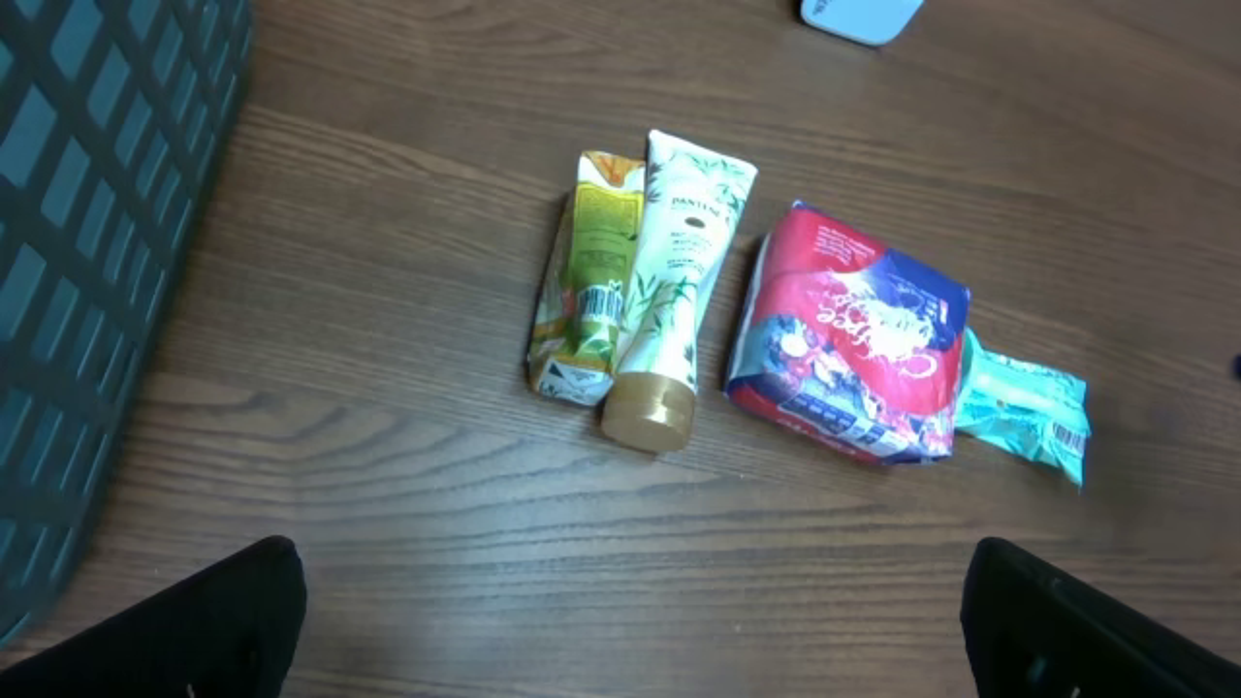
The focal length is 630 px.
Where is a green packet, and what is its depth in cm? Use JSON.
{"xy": [1022, 398], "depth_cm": 41.1}
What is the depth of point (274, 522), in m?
0.30
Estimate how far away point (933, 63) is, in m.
0.54
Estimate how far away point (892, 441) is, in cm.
35.1
